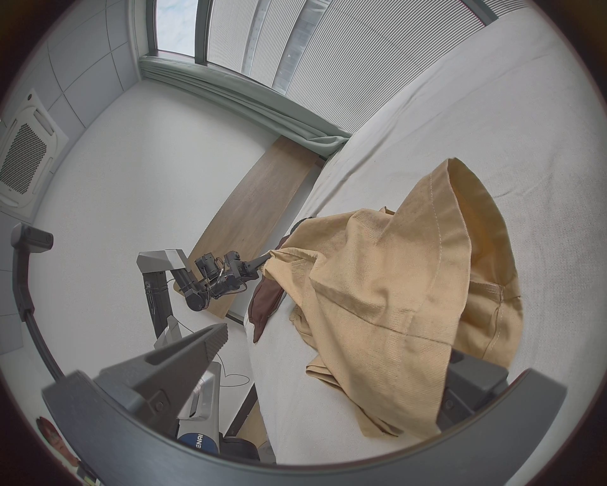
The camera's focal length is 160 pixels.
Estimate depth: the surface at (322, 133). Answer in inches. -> 43.9 in, roughly.
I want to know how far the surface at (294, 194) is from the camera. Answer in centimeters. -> It's roughly 123.3 cm from the lens.
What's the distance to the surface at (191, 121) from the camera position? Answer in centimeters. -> I'd estimate 106.4 cm.
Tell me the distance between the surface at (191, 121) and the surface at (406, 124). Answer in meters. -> Close to 1.647 m.
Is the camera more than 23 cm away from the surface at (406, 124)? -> Yep
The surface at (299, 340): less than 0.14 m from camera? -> Nope
